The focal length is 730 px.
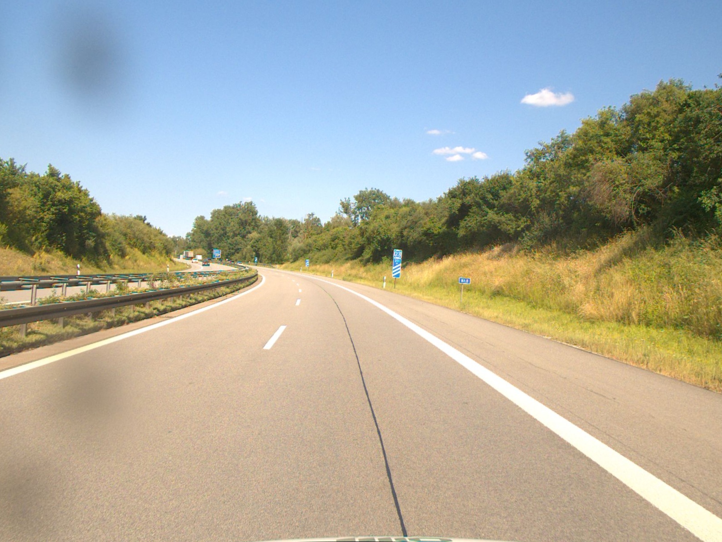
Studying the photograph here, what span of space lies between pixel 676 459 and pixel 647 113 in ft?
96.1

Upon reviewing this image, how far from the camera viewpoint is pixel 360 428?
7169 millimetres

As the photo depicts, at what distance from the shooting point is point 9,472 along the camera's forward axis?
5.57 m

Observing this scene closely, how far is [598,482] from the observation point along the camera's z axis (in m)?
5.40

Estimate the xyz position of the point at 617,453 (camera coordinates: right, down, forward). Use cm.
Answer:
(216, 146, 617)

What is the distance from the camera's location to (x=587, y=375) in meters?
10.8

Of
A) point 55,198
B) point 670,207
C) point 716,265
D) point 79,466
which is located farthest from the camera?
point 55,198

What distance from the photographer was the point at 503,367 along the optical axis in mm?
11614

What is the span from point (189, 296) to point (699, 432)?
28.2 metres

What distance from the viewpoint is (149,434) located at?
692 cm

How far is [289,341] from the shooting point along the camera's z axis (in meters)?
16.0

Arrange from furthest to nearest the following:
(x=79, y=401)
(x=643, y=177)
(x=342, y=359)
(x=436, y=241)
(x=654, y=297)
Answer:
(x=436, y=241) > (x=643, y=177) > (x=654, y=297) > (x=342, y=359) > (x=79, y=401)

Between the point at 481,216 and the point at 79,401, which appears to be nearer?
the point at 79,401

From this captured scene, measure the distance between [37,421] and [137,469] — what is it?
2.43 m

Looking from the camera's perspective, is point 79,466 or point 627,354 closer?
point 79,466

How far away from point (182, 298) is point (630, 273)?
1753cm

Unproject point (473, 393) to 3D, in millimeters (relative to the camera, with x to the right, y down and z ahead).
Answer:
(1418, 1474, 9229)

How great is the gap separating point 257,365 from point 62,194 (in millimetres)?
61387

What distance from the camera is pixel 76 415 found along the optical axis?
7.89 meters

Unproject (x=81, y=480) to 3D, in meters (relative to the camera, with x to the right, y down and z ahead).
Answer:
(-2.09, 1.49, 5.44)

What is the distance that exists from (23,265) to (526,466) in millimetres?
57821

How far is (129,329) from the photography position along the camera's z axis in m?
18.8

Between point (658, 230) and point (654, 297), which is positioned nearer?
point (654, 297)
